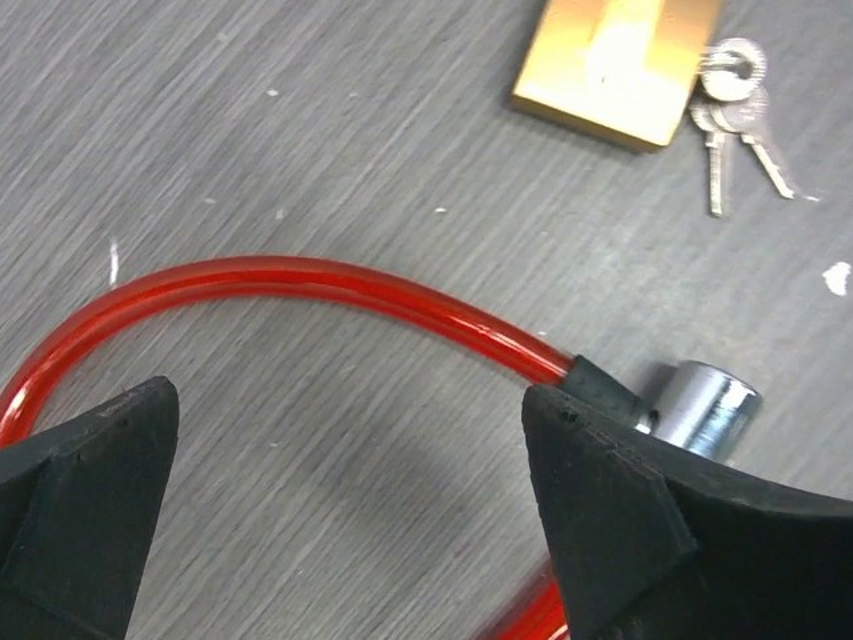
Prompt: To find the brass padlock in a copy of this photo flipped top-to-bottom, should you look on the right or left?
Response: right

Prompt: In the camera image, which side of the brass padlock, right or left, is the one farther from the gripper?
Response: right

